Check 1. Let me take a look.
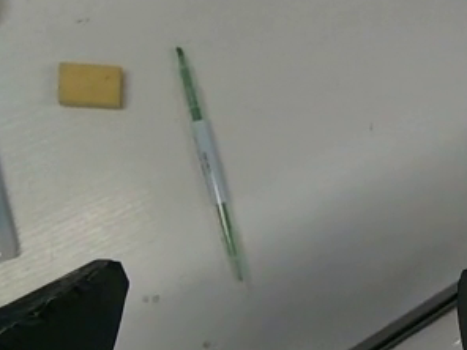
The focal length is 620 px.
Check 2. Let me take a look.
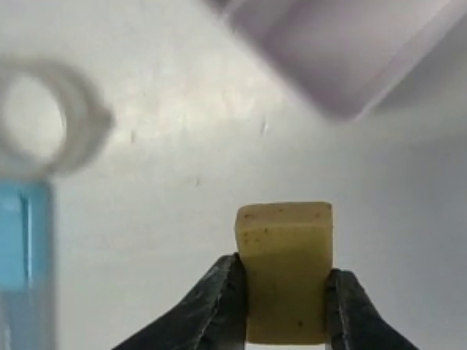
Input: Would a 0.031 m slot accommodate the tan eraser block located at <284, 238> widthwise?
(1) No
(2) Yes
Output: 2
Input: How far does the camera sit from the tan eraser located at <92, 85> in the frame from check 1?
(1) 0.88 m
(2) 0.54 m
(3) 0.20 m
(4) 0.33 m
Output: 4
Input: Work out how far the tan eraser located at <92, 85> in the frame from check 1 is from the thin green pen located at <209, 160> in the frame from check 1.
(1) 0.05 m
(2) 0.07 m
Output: 2
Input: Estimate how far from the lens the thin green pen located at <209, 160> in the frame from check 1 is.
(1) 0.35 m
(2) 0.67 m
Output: 1
